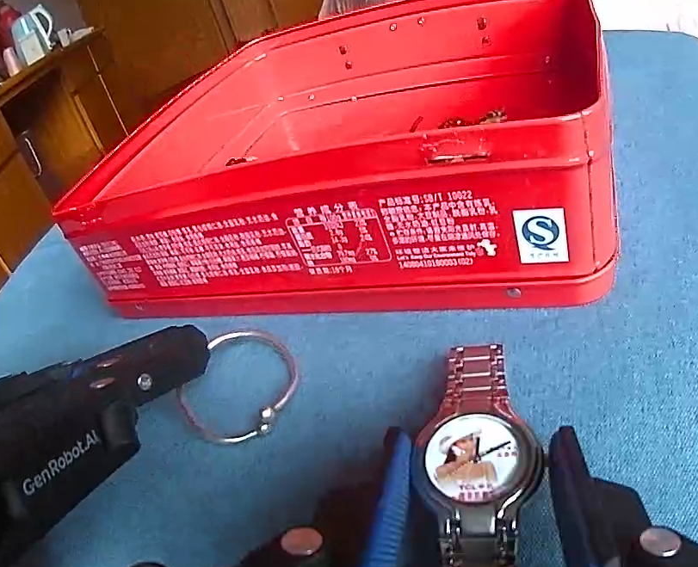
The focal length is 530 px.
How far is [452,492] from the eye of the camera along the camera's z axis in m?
0.109

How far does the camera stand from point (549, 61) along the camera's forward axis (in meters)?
0.318

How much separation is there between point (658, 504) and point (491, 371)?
59 millimetres

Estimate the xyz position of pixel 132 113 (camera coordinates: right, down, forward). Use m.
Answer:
(-1.127, -0.845, 2.428)

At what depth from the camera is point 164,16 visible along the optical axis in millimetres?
3421

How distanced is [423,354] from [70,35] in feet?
8.249

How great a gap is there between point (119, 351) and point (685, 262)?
197 millimetres

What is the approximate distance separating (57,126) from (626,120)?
2.074 metres

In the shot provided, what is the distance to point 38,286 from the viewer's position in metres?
0.361

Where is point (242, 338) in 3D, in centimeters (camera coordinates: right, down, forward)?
(-4.5, 2.2, 21.7)

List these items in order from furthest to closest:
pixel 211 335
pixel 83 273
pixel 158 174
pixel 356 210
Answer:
pixel 83 273 > pixel 158 174 > pixel 211 335 > pixel 356 210

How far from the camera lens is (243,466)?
0.166 m

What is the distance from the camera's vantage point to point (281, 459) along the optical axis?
0.533 ft

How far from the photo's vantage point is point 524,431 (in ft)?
0.376

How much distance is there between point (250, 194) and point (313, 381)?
6.8 centimetres

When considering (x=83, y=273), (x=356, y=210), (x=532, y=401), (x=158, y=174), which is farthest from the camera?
(x=83, y=273)

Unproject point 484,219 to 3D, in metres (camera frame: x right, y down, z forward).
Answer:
(0.040, -0.019, 0.155)

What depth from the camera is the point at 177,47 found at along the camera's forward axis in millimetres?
3572

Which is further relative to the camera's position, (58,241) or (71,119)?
(71,119)

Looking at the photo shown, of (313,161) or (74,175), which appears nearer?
(313,161)

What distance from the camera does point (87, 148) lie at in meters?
1.876

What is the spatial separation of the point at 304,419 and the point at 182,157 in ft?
0.702

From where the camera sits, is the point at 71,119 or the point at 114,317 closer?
the point at 114,317
